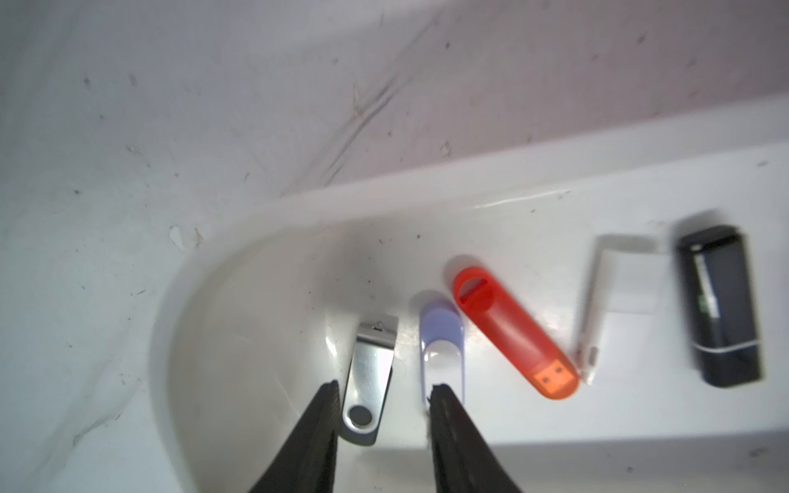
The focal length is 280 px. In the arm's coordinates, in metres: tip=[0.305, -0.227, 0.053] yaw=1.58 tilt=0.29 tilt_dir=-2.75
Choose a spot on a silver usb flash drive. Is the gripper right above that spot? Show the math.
Silver usb flash drive: at (370, 376)
Going straight down, the gripper lands at: (397, 352)
Gap right in the picture ≈ -0.012 m
Gap up in the picture ≈ -0.011 m
Picture right, in the arm's axes = (cos(yaw), sin(yaw)) = (cos(1.58), sin(1.58)) = (-0.009, 1.000)
Picture up, in the arm's axes = (-sin(yaw), cos(yaw)) = (-1.000, -0.009)
Move = gap right · picture right + gap up · picture up = -0.012 · (-0.009, 1.000) + (-0.011) · (-1.000, -0.009) = (0.011, -0.012) m
Goal = tip + move = (0.305, -0.227) + (0.011, -0.012) = (0.316, -0.239) m
Length of the move = √(0.011² + (-0.012)²) = 0.016 m
Lined up (within 0.02 m)? 0.016 < 0.02, so yes
